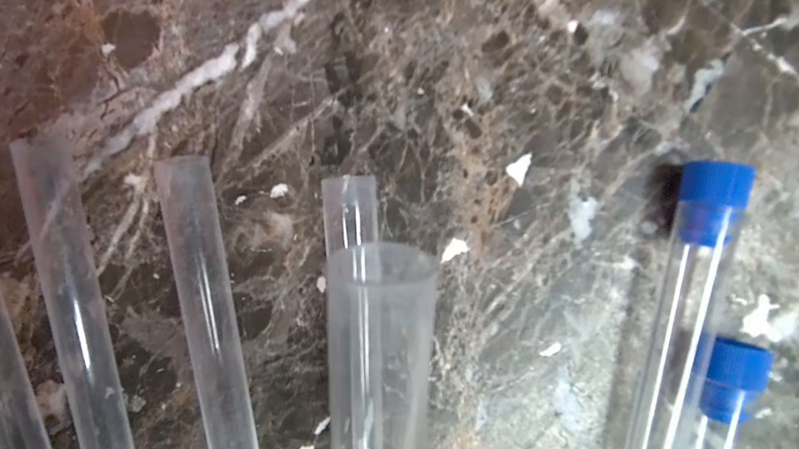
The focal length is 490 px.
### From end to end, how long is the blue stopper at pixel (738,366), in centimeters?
2.1 cm

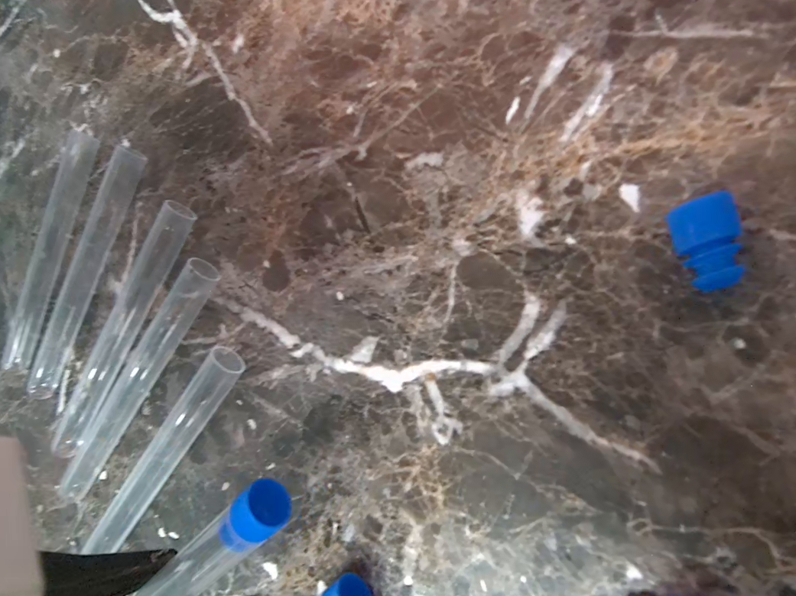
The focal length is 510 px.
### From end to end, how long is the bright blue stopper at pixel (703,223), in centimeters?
2.1 cm

